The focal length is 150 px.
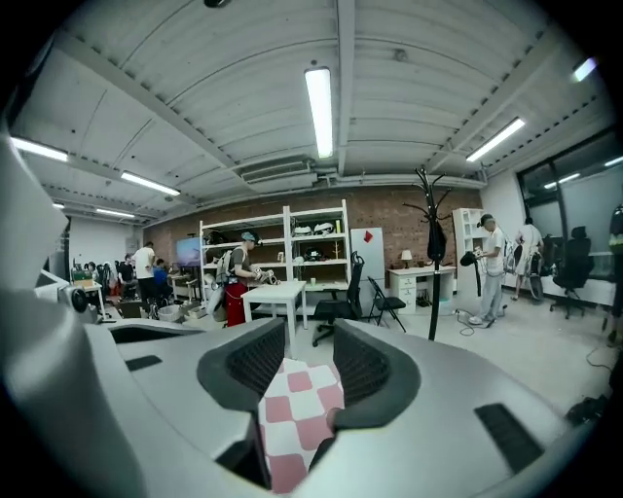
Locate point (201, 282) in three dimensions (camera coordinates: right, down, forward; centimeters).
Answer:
(-278.8, 89.8, 317.4)

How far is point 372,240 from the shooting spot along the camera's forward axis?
7.455ft

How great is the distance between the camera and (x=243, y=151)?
207.9cm

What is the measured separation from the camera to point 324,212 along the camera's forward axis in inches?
96.66

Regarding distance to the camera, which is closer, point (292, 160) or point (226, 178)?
point (292, 160)

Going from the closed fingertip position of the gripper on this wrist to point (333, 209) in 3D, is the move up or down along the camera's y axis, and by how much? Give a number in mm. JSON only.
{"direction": "up", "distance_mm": 681}

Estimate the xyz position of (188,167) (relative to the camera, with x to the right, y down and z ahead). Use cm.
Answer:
(-232.6, -150.9, 210.6)

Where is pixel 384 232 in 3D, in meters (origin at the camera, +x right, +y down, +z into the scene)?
(1.495, -0.293, 2.829)

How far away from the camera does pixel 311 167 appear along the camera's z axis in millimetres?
2539

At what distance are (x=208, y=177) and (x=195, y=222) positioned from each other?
1915 mm

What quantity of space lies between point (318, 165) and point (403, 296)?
2882 mm

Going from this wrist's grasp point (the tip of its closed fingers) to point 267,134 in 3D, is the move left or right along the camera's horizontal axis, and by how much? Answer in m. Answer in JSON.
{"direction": "left", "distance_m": 0.632}

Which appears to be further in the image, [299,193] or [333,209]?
[299,193]

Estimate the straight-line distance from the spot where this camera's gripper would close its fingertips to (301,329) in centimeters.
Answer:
232.4

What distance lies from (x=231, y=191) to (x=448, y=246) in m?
5.15

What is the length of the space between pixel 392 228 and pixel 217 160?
3.47m

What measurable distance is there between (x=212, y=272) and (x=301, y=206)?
2.43 meters

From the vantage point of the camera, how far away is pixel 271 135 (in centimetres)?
182.9

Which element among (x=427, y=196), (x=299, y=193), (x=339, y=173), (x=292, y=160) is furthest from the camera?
(x=299, y=193)

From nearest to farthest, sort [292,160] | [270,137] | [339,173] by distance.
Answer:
[270,137] < [292,160] < [339,173]

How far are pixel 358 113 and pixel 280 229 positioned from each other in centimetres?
248.6

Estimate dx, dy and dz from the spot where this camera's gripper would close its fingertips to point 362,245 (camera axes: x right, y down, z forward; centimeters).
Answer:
(83.9, -7.9, 219.5)

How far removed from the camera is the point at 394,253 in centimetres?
278.3

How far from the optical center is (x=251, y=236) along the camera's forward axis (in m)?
2.01

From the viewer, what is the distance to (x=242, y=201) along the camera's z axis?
10.995ft

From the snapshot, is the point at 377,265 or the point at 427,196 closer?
the point at 427,196

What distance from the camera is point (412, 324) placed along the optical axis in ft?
6.03
